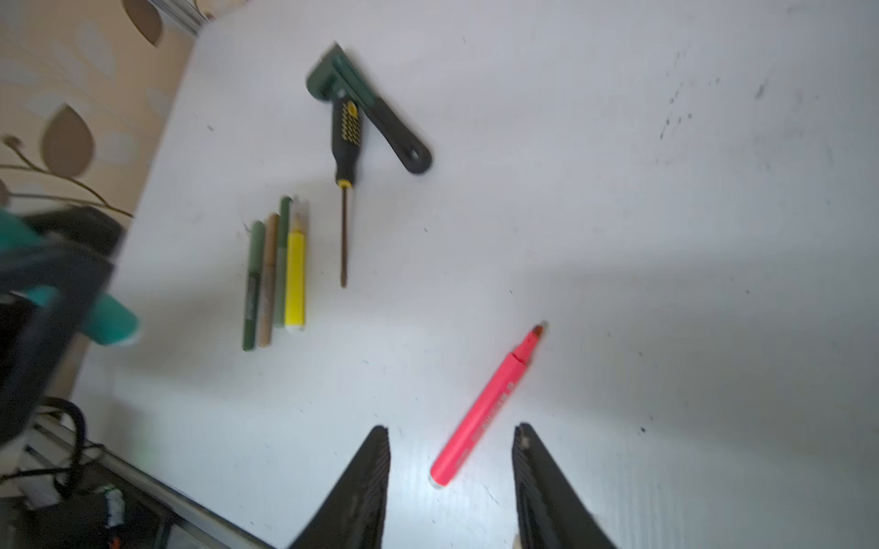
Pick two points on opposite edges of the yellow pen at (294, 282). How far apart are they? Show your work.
Real size ~ 14.1 cm
Opposite edges: (294, 327), (296, 199)
Size in the image = sqrt((296 - 294)**2 + (327 - 199)**2) = 128 px
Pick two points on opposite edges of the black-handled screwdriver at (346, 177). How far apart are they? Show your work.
Real size ~ 18.3 cm
Opposite edges: (346, 96), (346, 285)
Size in the image = 285 - 96 = 189 px
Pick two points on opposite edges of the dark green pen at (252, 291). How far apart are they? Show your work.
Real size ~ 13.7 cm
Opposite edges: (247, 350), (259, 221)
Size in the image = sqrt((259 - 247)**2 + (350 - 221)**2) = 130 px
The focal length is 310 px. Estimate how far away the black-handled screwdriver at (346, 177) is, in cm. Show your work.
Distance = focal length * real size / size in the image = 310 * 18.3 / 189 = 30.0 cm
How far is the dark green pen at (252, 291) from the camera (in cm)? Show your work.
Distance = focal length * real size / size in the image = 310 * 13.7 / 130 = 32.7 cm
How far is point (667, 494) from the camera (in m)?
0.164
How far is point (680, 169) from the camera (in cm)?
20.0
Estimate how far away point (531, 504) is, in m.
0.074
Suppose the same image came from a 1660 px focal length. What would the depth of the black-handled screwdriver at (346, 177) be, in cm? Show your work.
Distance = focal length * real size / size in the image = 1660 * 18.3 / 189 = 160.7 cm
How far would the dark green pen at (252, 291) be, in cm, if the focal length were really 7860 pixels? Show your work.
Distance = focal length * real size / size in the image = 7860 * 13.7 / 130 = 828.3 cm
